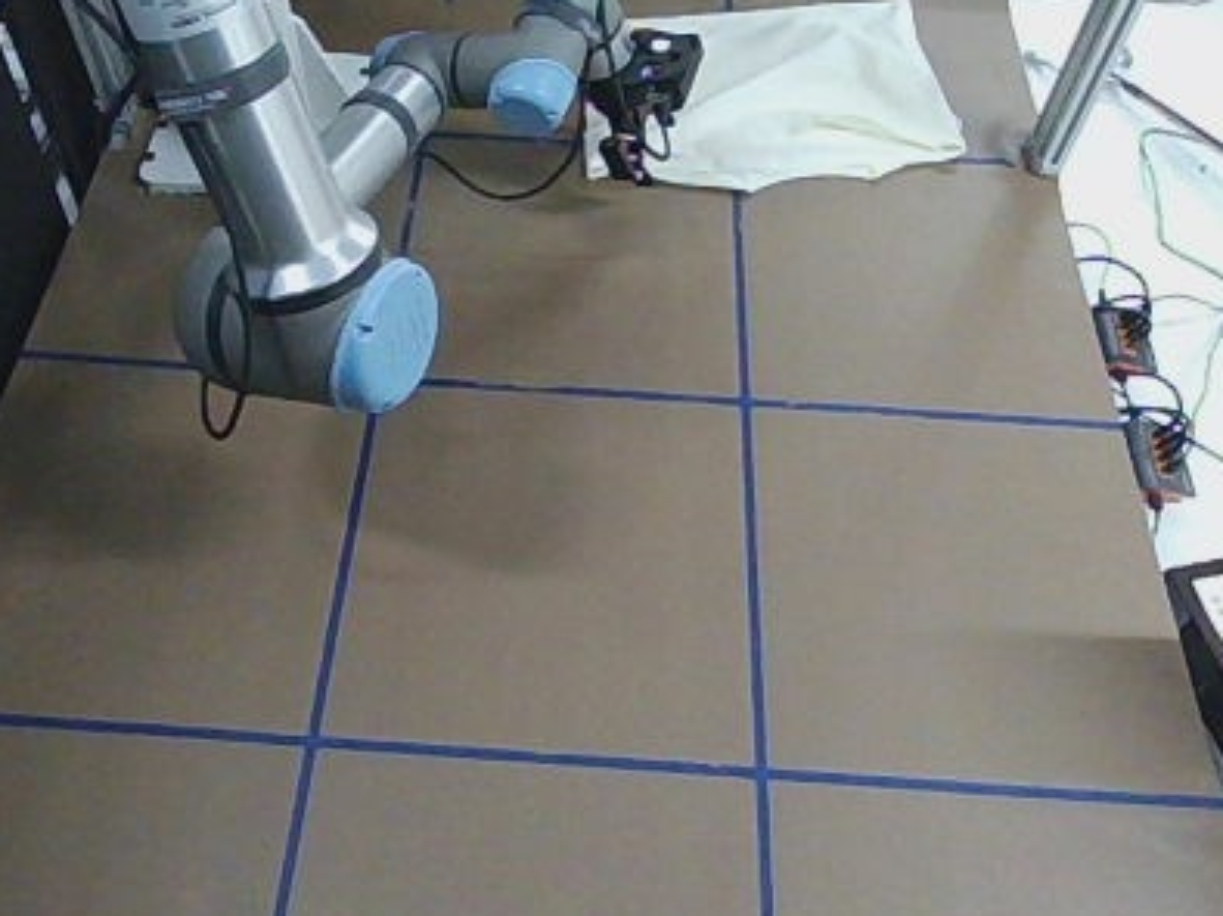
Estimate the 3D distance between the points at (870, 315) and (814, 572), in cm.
34.6
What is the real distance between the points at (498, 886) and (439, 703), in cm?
16.8
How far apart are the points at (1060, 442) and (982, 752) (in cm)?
36.5
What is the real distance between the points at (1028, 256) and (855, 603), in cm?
53.2
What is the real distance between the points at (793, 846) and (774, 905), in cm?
5.1
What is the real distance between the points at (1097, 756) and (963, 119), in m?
0.839
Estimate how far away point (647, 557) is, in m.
1.128
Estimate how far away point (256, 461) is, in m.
1.187
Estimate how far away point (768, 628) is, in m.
1.084
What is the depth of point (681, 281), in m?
1.339
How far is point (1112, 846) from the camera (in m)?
0.972
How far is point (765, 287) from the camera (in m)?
1.331
